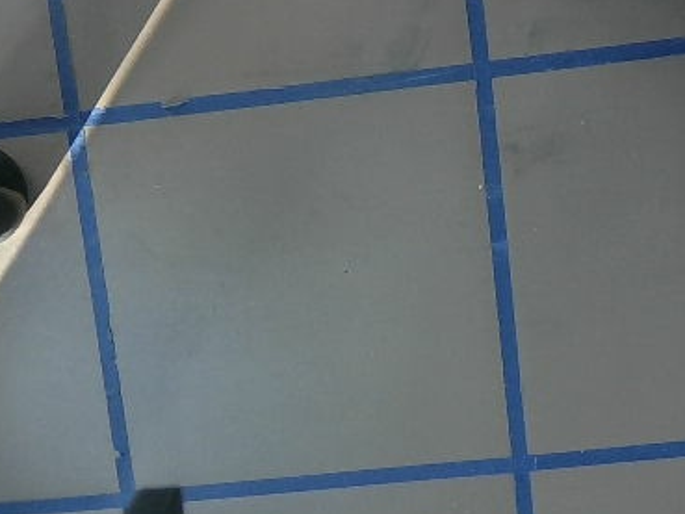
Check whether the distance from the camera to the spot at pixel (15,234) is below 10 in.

No.

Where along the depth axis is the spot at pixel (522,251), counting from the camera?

Somewhere near 19.9 in.

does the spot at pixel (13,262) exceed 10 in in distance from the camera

Yes.

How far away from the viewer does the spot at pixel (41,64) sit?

It's about 20.2 in away.

